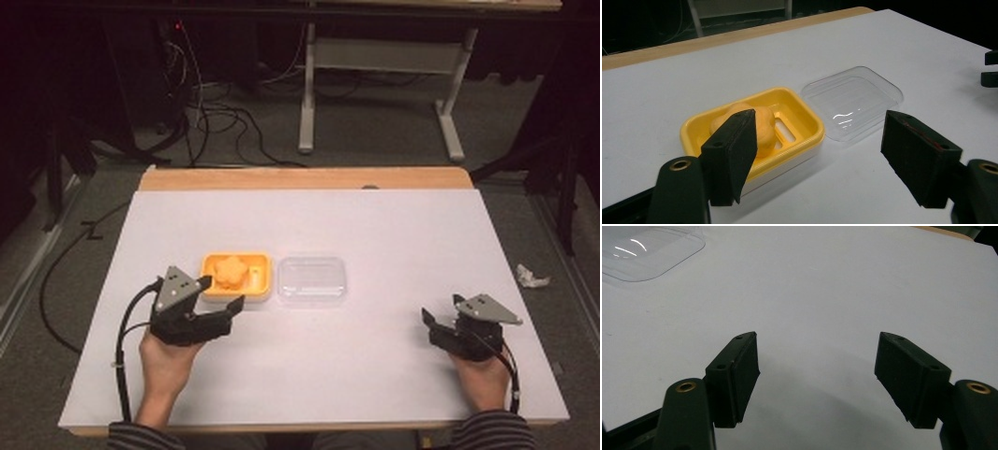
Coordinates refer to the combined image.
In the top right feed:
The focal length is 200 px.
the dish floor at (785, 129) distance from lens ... 24.2 cm.
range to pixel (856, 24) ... 49.6 cm.
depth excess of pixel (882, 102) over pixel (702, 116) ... 9.0 cm.
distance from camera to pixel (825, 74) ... 33.8 cm.
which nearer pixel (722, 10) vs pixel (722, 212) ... Pixel (722, 212).
